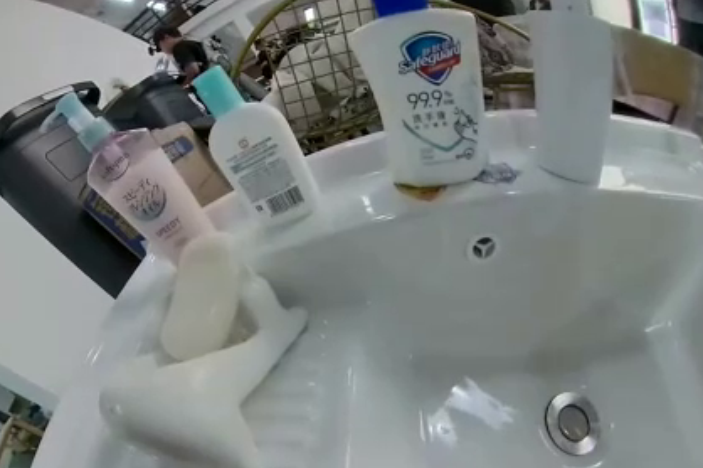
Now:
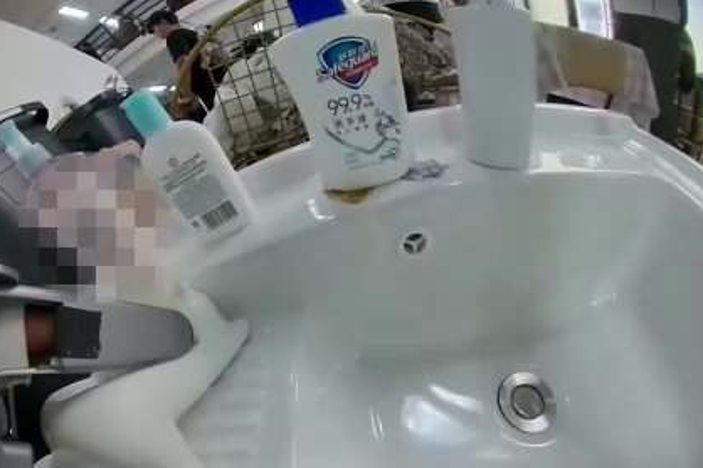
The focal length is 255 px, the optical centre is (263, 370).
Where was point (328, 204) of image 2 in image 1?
[397, 199]
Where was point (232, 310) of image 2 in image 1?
[290, 298]
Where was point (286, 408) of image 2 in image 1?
[341, 403]
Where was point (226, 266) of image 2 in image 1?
[289, 254]
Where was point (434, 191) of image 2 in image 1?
[507, 195]
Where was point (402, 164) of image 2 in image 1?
[476, 165]
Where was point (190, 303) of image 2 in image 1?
[252, 287]
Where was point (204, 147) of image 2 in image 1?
[276, 130]
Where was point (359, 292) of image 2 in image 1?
[422, 291]
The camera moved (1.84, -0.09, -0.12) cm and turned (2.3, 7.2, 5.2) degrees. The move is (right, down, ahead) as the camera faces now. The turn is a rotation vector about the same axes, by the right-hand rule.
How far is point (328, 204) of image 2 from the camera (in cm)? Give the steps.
Same point in image 1: (397, 199)
Lens distortion: too large to triangulate
Depth ≈ 16.9 cm
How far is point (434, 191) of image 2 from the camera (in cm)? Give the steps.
Same point in image 1: (507, 195)
Lens distortion: too large to triangulate
Depth ≈ 13.4 cm
